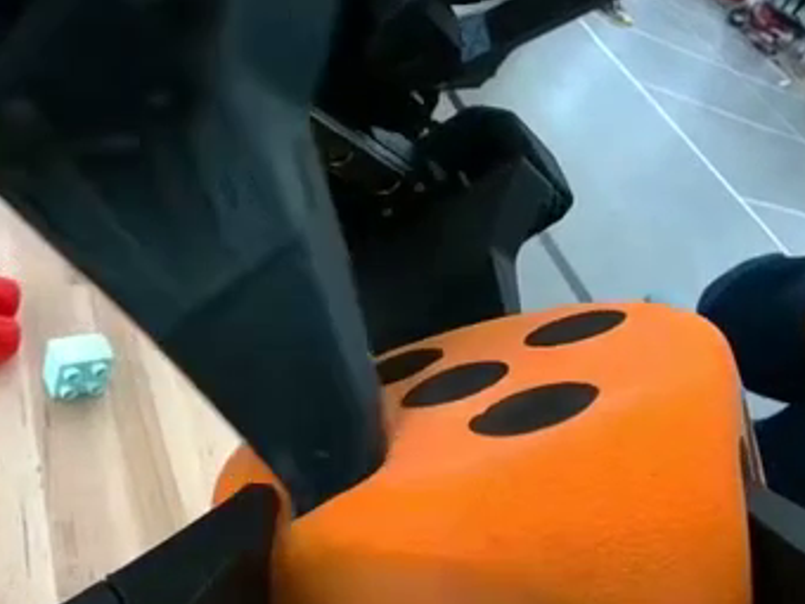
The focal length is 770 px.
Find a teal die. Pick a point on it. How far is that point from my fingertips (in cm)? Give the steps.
Where the fingertips would meet: pixel (482, 511), depth: about 11.0 cm
Teal die: pixel (81, 358), depth: about 43.9 cm
Forward = object depth - fingertip depth = 43.9 - 11.0 = 32.9 cm
Right of the fingertips: about -19.9 cm
Down from the fingertips: about -3.0 cm
Straight-line distance = sqrt(forward^2 + right^2 + down^2) = sqrt(32.9^2 + (-19.9)^2 + (-3.0)^2) = 38.6 cm
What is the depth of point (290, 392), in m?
0.089
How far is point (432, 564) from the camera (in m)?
0.081
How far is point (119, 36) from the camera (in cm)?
8.0
